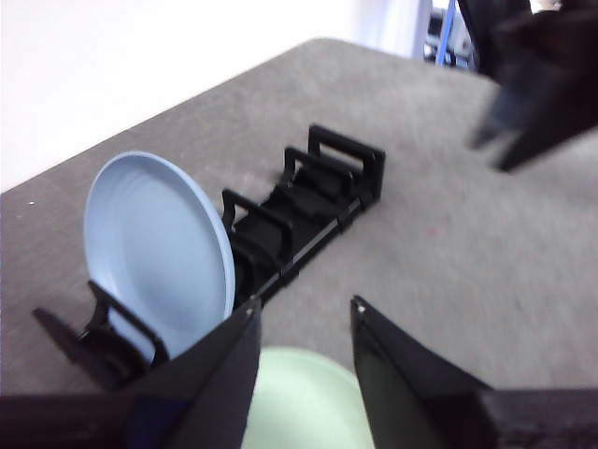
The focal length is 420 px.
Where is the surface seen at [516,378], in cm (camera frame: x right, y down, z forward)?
(19.4, 14.2, 39.5)

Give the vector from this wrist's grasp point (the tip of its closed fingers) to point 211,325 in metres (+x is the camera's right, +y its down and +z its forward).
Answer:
(-0.081, 0.060, 0.234)

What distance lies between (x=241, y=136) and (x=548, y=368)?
53.4 cm

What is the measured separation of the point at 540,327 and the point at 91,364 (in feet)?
1.391

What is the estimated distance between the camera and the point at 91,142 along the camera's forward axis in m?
0.683

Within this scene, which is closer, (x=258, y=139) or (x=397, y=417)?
(x=397, y=417)

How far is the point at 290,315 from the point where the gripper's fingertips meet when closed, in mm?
326

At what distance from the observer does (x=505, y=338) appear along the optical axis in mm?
425

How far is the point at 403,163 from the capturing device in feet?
2.101

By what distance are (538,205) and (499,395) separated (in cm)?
58.3

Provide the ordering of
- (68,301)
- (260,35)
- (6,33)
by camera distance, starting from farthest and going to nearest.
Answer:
(260,35)
(6,33)
(68,301)

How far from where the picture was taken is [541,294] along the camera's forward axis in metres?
0.461

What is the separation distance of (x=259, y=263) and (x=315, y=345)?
0.110m

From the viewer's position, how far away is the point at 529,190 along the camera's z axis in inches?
23.08

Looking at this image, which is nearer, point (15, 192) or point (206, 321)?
point (206, 321)

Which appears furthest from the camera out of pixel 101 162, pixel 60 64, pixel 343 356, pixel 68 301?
pixel 101 162

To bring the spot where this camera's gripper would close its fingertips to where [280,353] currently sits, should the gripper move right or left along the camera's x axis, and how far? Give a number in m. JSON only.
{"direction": "left", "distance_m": 0.023}

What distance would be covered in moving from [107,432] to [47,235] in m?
0.584

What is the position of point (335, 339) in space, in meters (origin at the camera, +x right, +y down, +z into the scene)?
(0.030, 0.115, 0.430)

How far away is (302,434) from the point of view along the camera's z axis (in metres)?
0.365

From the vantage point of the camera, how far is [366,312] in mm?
117

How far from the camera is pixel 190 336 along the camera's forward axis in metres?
0.392

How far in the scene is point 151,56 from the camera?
0.700 metres

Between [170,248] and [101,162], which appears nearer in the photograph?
[170,248]

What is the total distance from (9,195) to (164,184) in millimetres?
378

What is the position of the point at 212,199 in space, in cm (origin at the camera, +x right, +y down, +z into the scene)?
(-13.1, -3.6, 59.3)

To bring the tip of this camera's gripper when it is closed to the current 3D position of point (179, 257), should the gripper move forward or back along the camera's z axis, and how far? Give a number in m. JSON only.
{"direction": "forward", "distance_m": 0.255}
